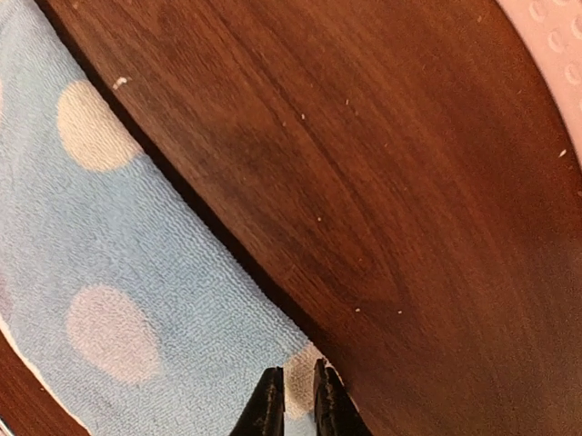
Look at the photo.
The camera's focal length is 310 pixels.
1. Are the camera and point (540, 280) separated by more than 5 cm?
yes
2. Estimate depth: point (122, 172).
10.4 cm
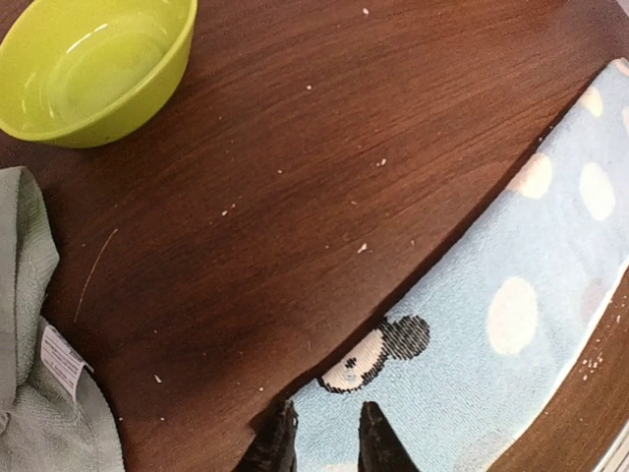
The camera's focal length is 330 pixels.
3. Are the camera and point (390, 216) separated by more than 30 cm?
no
4. Estimate depth: point (240, 205).
15.7 cm
